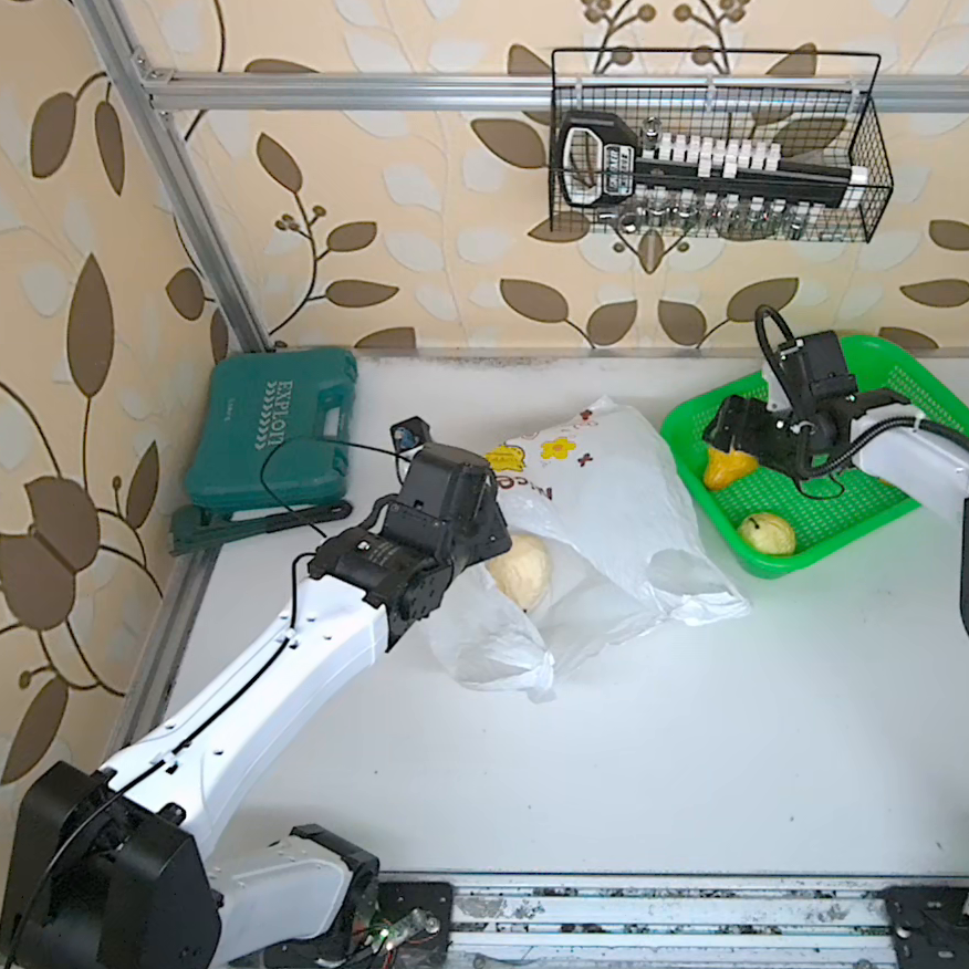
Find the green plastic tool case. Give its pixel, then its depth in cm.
(273, 431), 108.2 cm
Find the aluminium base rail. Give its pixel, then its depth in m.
(521, 960), 0.744 m
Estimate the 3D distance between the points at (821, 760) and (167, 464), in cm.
86.2
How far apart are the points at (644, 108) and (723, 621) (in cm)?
58.3
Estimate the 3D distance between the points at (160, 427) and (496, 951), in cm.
72.2
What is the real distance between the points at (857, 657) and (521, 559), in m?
0.411
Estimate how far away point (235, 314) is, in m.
1.195
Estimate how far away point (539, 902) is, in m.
0.777
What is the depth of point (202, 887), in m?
0.426
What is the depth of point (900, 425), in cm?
70.8
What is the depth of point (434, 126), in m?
0.989
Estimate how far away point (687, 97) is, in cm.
92.9
